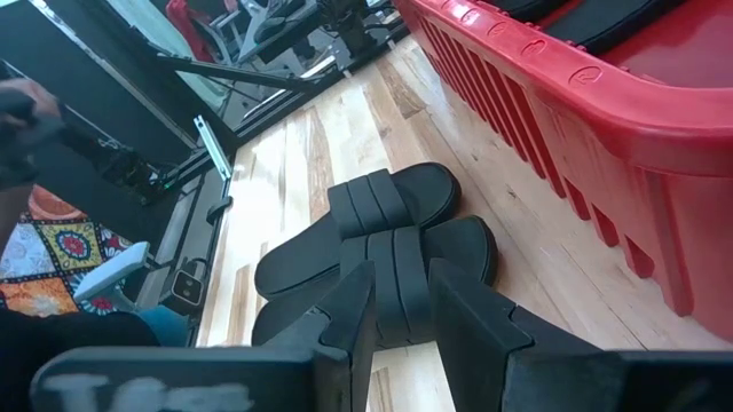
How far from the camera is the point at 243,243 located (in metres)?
0.578

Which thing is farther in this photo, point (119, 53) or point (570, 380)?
point (119, 53)

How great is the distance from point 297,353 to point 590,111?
12.0 cm

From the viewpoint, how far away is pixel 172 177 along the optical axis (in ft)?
2.925

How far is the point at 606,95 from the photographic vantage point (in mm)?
114

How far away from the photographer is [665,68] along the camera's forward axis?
1.141ft

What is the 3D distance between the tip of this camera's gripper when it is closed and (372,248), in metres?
0.224

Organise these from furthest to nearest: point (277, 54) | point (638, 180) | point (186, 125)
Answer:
point (277, 54), point (186, 125), point (638, 180)

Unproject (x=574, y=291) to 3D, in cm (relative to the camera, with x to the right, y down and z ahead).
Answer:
(15.8, 6.4, 28.1)

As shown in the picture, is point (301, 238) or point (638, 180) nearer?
point (638, 180)

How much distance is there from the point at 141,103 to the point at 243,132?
24.1cm

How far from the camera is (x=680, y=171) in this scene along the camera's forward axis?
0.335ft

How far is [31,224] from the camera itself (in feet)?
6.174

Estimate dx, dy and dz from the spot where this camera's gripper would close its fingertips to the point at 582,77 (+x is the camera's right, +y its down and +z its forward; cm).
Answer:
(6.2, -6.2, 1.5)

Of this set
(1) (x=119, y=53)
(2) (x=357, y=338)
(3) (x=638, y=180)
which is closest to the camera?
(2) (x=357, y=338)

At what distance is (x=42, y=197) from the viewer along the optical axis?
201.8cm

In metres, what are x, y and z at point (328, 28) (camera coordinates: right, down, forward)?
(-0.084, -0.381, 0.785)

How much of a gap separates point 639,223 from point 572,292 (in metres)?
0.111

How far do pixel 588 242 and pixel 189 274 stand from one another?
0.504 metres

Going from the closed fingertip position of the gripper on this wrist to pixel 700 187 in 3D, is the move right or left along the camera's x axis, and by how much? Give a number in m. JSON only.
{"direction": "right", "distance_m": 0.103}

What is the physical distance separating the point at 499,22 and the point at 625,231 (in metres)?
0.140

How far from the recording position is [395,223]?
36.7 cm

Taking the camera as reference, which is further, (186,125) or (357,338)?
(186,125)

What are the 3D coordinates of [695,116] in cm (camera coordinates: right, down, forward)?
(8.4, -2.3, 9.4)

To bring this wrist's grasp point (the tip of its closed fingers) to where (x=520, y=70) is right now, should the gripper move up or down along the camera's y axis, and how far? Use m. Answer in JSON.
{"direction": "up", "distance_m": 0.075}

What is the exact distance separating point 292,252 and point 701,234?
375mm

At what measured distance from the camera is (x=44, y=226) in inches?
76.16
